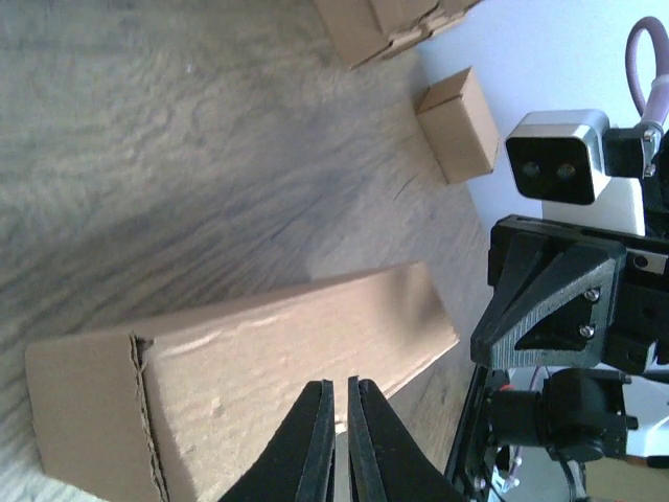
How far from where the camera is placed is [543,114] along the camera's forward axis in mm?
206

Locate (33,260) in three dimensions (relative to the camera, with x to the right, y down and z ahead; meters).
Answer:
(-0.127, 0.003, 0.169)

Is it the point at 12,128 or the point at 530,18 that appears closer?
the point at 12,128

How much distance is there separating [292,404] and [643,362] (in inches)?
7.11

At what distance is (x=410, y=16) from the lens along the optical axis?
354mm

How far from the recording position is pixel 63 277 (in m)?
0.176

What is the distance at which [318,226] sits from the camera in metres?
0.324

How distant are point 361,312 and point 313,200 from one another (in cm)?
15.7

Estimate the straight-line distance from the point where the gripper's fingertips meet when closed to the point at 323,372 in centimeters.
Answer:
6.3

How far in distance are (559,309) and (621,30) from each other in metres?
0.491

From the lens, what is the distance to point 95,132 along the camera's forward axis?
19.9cm

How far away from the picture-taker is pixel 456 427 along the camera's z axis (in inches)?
17.67

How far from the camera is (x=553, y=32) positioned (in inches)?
21.35

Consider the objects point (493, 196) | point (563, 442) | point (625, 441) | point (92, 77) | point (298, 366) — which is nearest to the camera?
point (298, 366)

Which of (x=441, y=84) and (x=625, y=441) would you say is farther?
(x=441, y=84)

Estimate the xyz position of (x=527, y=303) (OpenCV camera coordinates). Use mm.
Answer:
(89, 23, 193)

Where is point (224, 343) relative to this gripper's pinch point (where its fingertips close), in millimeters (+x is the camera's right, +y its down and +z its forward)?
(-35, -8, 29)

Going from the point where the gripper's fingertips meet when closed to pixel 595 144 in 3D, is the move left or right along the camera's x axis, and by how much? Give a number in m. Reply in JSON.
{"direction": "right", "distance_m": 0.117}

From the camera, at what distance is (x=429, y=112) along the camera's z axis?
514mm

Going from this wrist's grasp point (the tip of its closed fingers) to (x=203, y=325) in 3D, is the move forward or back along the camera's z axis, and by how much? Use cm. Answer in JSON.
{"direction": "forward", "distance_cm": 2.6}

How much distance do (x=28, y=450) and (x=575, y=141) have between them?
0.263 meters

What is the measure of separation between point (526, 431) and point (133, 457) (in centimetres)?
45.7

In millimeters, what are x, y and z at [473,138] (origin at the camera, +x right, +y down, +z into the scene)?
(169, -146, 512)

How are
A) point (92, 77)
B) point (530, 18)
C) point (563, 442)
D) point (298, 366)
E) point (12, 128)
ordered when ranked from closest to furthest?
point (298, 366)
point (12, 128)
point (92, 77)
point (563, 442)
point (530, 18)

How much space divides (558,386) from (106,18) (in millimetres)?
505

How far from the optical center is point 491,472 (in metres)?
0.467

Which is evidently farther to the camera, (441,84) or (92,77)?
(441,84)
